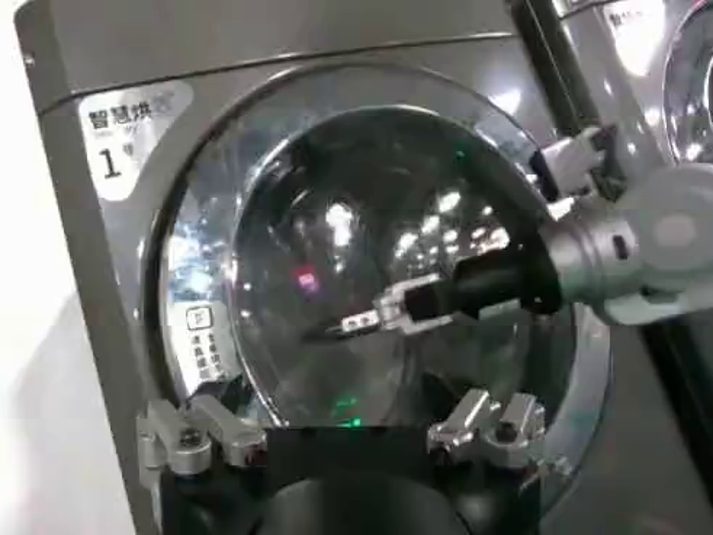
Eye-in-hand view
Compute the norm of the vector from the surface at (440,212) to the surface at (298,397). Use cm.
28.1 centimeters

Which is farther from the spot the photo was taken from, the surface at (659,230) or the surface at (532,377)?
That's the surface at (532,377).

Of the two, the surface at (440,212) and the surface at (298,397), which one is farther back?
My answer is the surface at (440,212).

Range to the surface at (105,369) in cm?
About 48.4 centimeters.

depth of the surface at (413,308)
Use cm.
36.7 centimeters.

